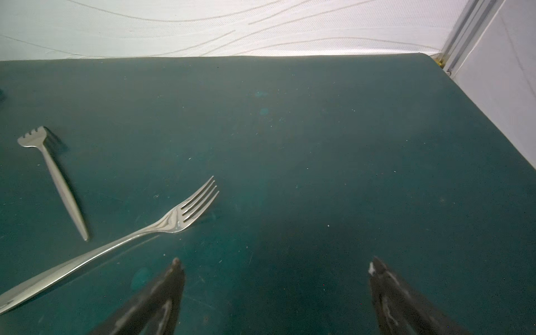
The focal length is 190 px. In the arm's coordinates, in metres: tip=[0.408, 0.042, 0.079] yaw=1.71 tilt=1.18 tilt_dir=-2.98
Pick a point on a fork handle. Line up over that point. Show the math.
Fork handle: pixel (67, 199)
Spot straight below the gripper: (275, 294)
Error right in the image ≈ -0.222 m
Error up in the image ≈ 0.079 m
Image right, in the arm's axes = (cos(yaw), sin(yaw)) = (cos(1.71), sin(1.71)) = (-0.139, 0.990)
Image up, in the arm's axes = (-sin(yaw), cos(yaw)) = (-0.990, -0.139)
Move = error right × image right + error up × image up = -0.222 × (-0.139, 0.990) + 0.079 × (-0.990, -0.139) = (-0.047, -0.231) m
Target = tip + move = (0.408, 0.042) + (-0.047, -0.231) = (0.361, -0.189) m
Distance to move = √((-0.047)² + (-0.231)²) = 0.236 m
Lined up already (within 0.02 m)? 0.236 ≥ 0.02, so no
